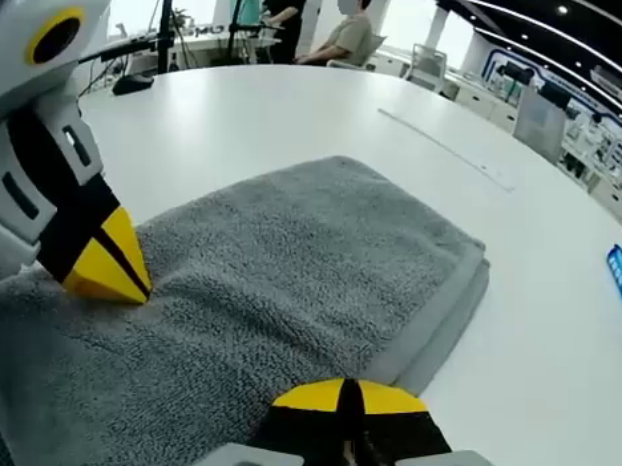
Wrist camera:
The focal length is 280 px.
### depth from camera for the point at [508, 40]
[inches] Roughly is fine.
155 inches.

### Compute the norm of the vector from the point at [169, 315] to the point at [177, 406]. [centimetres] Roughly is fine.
approx 5 centimetres

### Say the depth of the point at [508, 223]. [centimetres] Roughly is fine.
Around 27 centimetres.

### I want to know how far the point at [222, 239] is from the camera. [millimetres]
It's roughly 161 millimetres from the lens.

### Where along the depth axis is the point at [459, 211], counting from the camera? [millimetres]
Roughly 260 millimetres from the viewpoint.

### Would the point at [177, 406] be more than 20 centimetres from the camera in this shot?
No.

